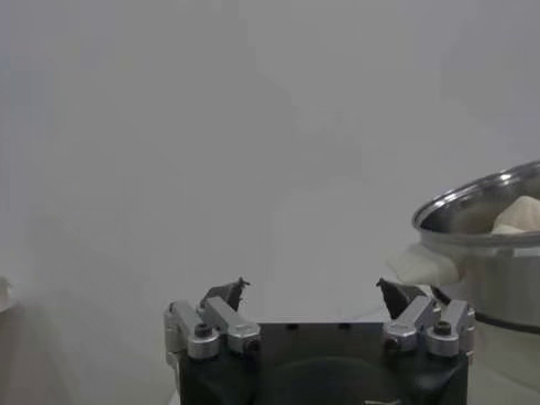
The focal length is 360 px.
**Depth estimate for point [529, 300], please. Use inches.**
9.5 in.

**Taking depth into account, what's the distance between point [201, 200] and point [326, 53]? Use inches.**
About 13.1 in apart.

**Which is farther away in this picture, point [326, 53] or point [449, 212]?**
The more distant is point [326, 53].

